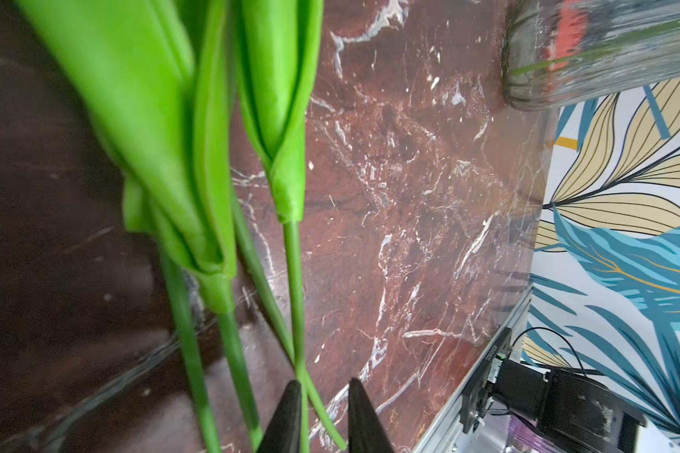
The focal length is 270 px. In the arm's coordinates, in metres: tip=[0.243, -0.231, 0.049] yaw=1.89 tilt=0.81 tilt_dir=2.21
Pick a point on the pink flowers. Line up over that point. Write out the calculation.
Pink flowers: pixel (173, 144)
Where the gripper would land: (269, 345)
Error right in the picture ≈ -0.038 m
Error up in the picture ≈ 0.077 m
Picture right, in the arm's axes = (cos(yaw), sin(yaw)) = (cos(1.89), sin(1.89)) = (-0.314, 0.949)
Picture up, in the arm's axes = (-sin(yaw), cos(yaw)) = (-0.949, -0.314)
Move = error right * picture right + error up * picture up = -0.038 * (-0.314, 0.949) + 0.077 * (-0.949, -0.314) = (-0.061, -0.060) m
Goal = tip + move = (0.243, -0.231) + (-0.061, -0.060) = (0.182, -0.291) m
Length of the move = sqrt((-0.061)^2 + (-0.060)^2) = 0.086 m
Already lined up (within 0.02 m)? 0.086 >= 0.02, so no
